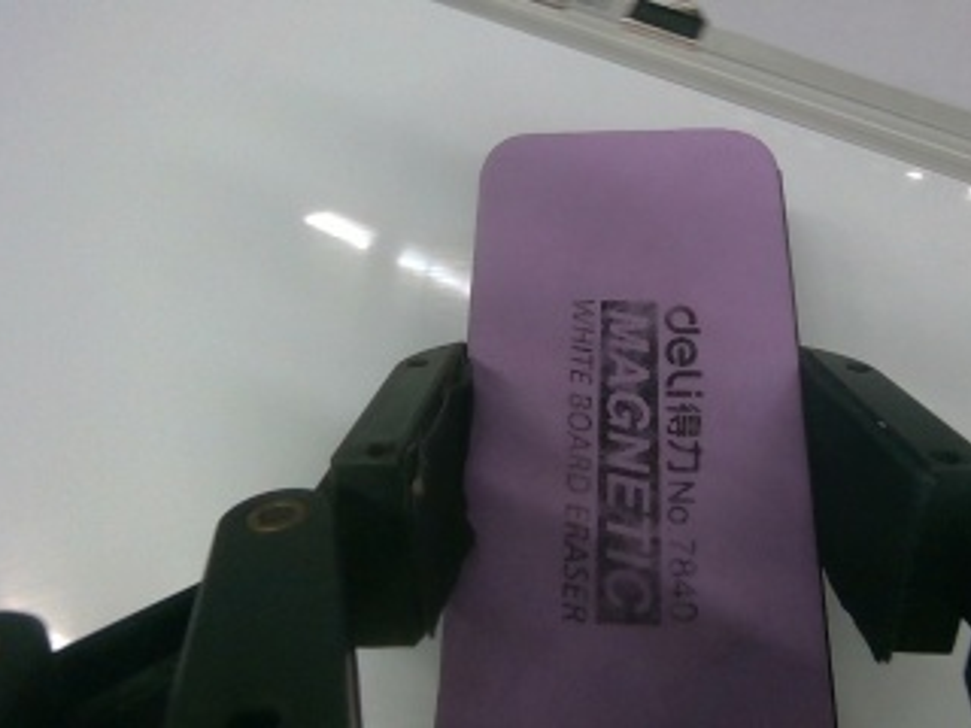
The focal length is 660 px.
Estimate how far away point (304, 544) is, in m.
0.061
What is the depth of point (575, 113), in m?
0.149
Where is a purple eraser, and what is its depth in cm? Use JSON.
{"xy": [632, 620], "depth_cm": 7.8}
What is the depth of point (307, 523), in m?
0.063
